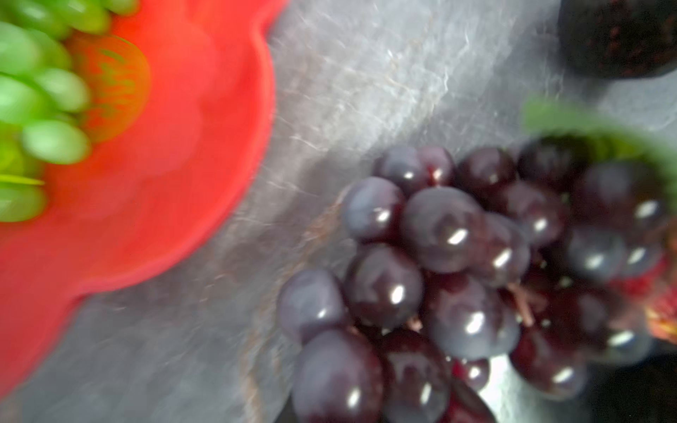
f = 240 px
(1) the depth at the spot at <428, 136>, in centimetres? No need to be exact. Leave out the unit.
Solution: 12
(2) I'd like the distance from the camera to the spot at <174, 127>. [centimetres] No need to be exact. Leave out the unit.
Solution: 12
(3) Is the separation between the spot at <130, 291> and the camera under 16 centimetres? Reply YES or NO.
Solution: YES.
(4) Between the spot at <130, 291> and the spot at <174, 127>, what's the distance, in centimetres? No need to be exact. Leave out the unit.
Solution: 8
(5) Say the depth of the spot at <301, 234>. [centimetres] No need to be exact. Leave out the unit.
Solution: 12
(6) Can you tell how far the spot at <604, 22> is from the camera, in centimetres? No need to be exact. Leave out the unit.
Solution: 10
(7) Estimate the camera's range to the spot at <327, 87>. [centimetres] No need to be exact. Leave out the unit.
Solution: 13
